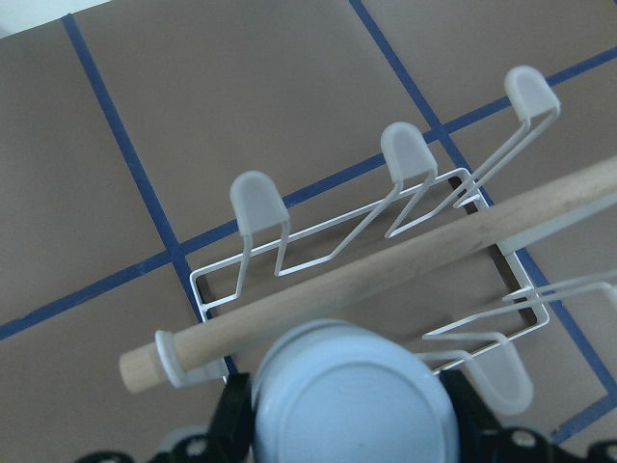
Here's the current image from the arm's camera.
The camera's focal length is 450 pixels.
Work out how far the surface at (37, 86) is from the camera's viewpoint.
[A] 0.21 meters [B] 0.37 meters [C] 0.12 meters
B
From this vantage point, how far off is the surface at (199, 298)?
[A] 0.57 meters [B] 0.32 meters
B
Straight-line distance, the surface at (313, 21) to the surface at (450, 348)?
[A] 0.30 meters [B] 0.18 meters
A
Work out how far the surface at (313, 21) is from the camera's viewpoint.
[A] 0.09 meters [B] 0.40 meters [C] 0.19 meters
B
